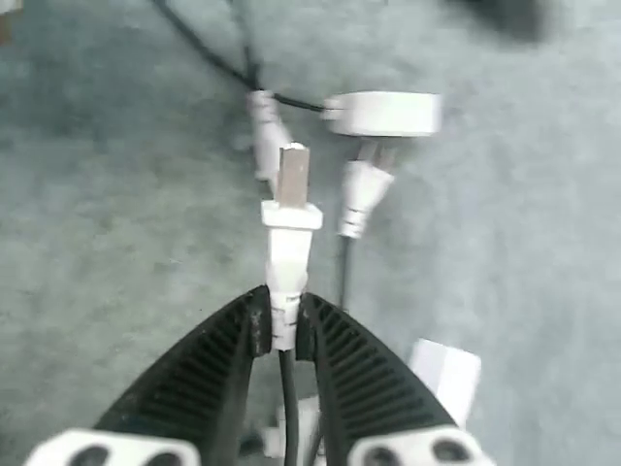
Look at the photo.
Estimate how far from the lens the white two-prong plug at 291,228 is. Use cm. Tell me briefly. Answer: 12.0 cm, roughly.
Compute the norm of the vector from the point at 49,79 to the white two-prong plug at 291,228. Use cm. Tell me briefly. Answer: Approximately 12.3 cm.
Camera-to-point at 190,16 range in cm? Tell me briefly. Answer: Looks like 19.7 cm.
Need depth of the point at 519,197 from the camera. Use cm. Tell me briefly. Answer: Its depth is about 29.6 cm.
